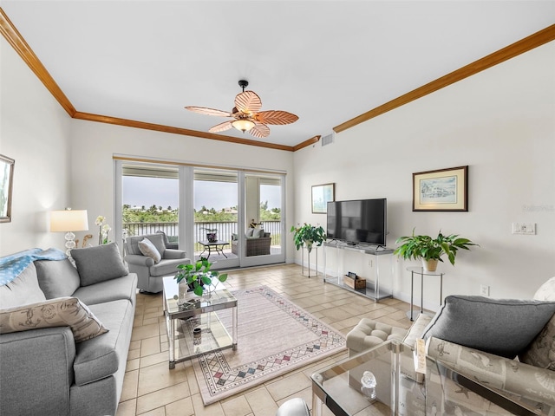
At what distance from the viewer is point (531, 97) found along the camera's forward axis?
2.33 metres

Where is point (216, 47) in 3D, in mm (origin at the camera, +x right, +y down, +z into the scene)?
(-586, -1542, 2336)

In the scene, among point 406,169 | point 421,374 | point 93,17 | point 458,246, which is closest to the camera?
point 421,374

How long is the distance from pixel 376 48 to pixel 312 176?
122 inches

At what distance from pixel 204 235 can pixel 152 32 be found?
3668 millimetres

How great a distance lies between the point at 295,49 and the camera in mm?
2379

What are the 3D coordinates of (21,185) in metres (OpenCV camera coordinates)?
(-2.55, -0.22, 2.43)

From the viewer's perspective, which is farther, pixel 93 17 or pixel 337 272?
pixel 337 272

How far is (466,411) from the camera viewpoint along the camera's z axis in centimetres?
112

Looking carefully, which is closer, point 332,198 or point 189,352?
point 189,352

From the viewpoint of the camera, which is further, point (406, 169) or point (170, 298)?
point (406, 169)

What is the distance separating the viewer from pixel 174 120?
14.1ft

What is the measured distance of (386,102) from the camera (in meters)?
3.60

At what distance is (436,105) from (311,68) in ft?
5.49

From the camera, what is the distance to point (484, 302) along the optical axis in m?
1.13

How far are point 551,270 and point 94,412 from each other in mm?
3619

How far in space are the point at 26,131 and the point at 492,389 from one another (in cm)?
410

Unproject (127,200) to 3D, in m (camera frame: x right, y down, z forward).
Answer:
(-2.75, -0.13, 4.46)

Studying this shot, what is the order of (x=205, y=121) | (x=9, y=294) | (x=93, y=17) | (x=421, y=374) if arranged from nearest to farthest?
(x=421, y=374) → (x=9, y=294) → (x=93, y=17) → (x=205, y=121)

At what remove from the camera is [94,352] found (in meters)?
1.38

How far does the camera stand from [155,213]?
4680 millimetres

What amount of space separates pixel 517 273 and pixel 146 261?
4.48 m

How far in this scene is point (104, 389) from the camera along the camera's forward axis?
54.7 inches
